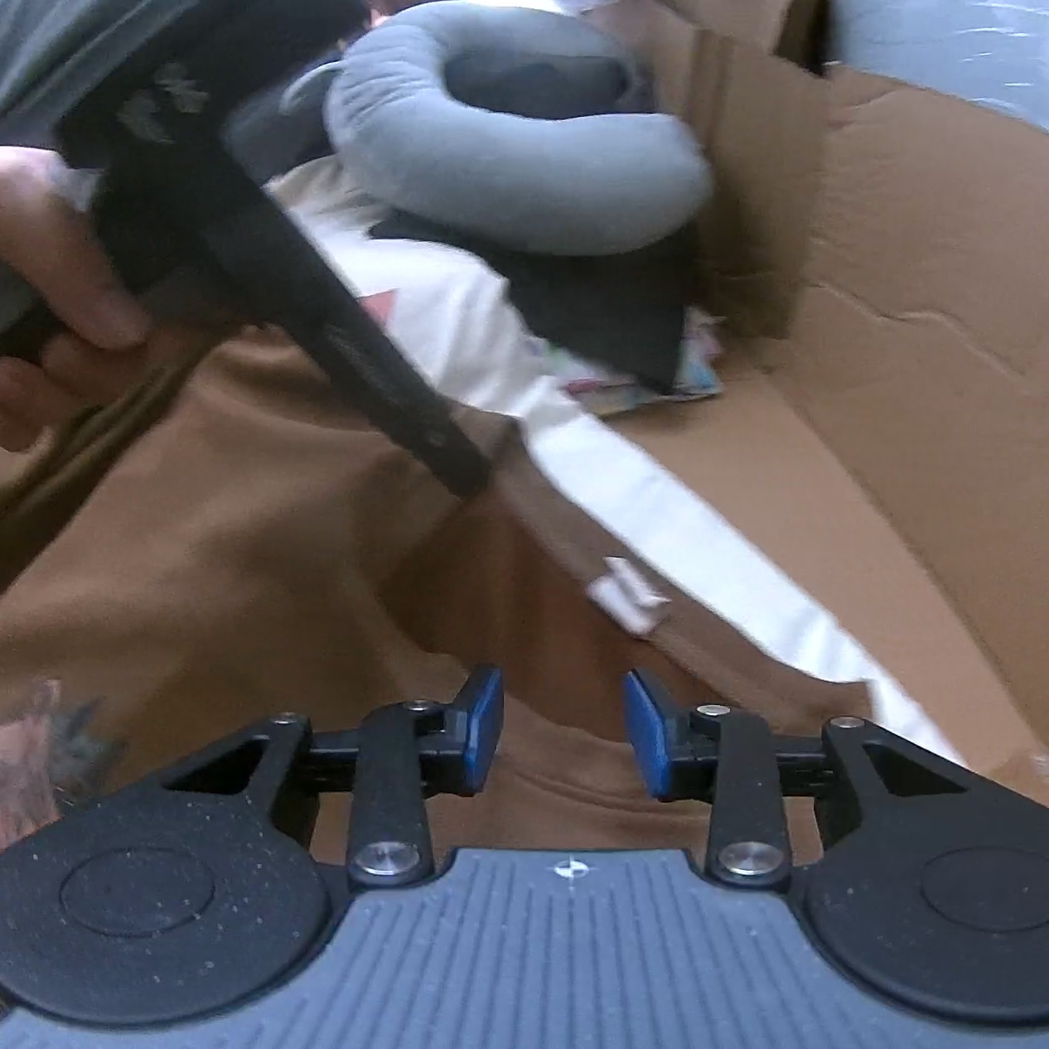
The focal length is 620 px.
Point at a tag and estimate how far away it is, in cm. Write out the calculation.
Position in the image: (628, 599)
Edges: (603, 574), (658, 623)
Size in the image = √((658 - 603)² + (623 - 574)²) = 74 px
True size ≈ 2.6 cm
Depth = focal length × true size / size in the image = 620 × 2.6 / 74 = 21.8 cm
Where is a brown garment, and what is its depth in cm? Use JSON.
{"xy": [249, 569], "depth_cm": 20.5}
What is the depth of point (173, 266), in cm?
12.5
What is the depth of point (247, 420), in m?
0.256
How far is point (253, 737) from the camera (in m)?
0.080
